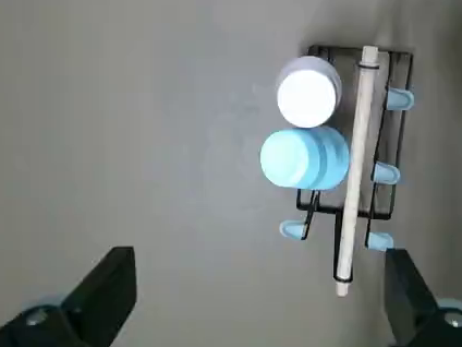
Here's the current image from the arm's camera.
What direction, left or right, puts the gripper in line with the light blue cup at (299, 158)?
right
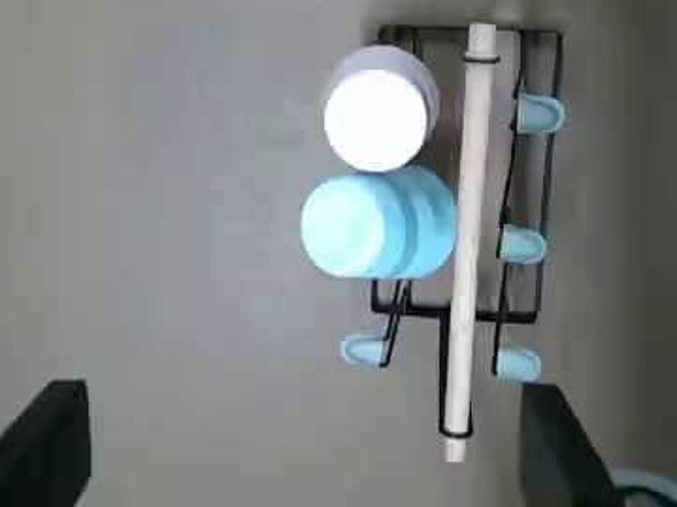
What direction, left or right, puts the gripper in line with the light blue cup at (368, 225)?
right
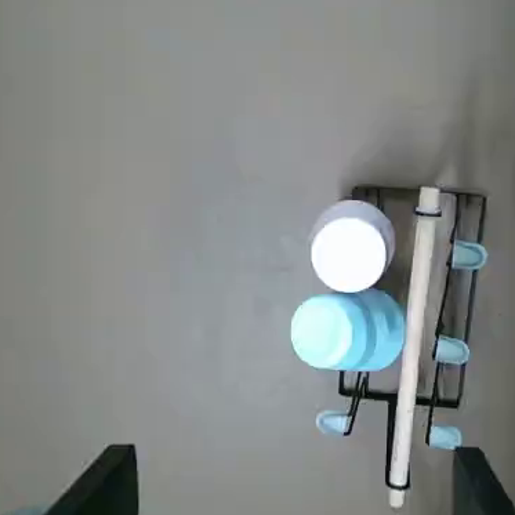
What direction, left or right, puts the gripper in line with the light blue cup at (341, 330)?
right
